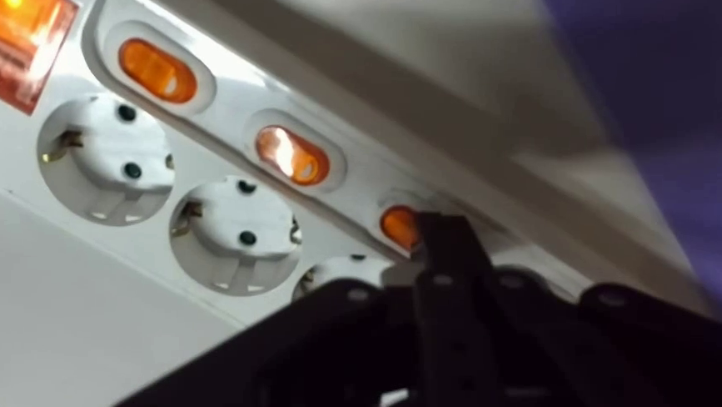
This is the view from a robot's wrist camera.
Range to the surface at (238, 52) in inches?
6.3 in
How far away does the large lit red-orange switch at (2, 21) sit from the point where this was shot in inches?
6.0 in
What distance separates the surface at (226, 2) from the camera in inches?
7.3 in
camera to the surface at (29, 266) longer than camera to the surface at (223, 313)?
Yes
